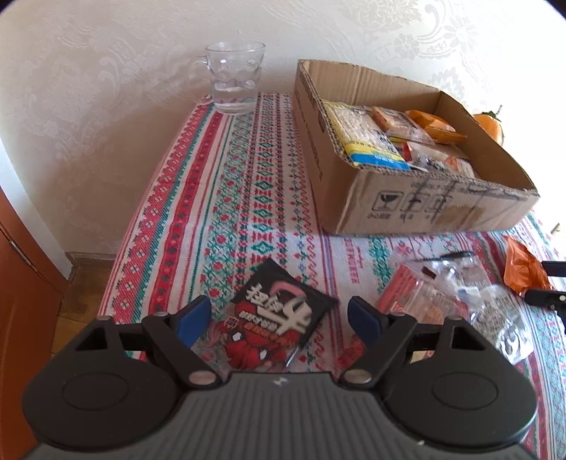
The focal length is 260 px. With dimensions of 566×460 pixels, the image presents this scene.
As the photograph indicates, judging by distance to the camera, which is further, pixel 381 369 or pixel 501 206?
pixel 501 206

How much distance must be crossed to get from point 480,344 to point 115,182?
629mm

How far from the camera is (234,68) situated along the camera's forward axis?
276 mm

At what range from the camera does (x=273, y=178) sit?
24.6cm

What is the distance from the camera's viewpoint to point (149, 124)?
15.97 inches

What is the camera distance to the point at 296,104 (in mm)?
307

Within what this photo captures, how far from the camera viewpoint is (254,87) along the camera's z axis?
31.5cm

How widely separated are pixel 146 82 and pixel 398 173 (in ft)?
1.36

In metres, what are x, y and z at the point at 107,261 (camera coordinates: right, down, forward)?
(-0.546, 0.076, 0.707)

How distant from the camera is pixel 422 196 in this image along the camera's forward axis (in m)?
0.17

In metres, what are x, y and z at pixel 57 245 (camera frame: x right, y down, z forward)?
(-0.729, 0.027, 0.636)

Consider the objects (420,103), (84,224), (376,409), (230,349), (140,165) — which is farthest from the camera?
(84,224)

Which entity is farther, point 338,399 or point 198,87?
point 198,87

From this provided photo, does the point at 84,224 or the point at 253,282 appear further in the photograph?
the point at 84,224

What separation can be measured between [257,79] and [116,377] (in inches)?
13.93

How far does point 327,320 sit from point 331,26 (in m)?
0.39

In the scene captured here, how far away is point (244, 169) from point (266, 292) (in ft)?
0.45

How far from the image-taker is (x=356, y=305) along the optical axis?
0.422 feet

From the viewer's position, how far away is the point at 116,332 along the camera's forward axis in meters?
0.08

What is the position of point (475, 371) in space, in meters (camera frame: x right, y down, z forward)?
(0.053, 0.036, 0.050)

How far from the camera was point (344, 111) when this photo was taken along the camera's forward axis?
0.30 metres

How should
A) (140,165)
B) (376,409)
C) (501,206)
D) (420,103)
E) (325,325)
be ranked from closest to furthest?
(376,409)
(325,325)
(501,206)
(420,103)
(140,165)

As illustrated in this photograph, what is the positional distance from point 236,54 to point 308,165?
0.17 metres
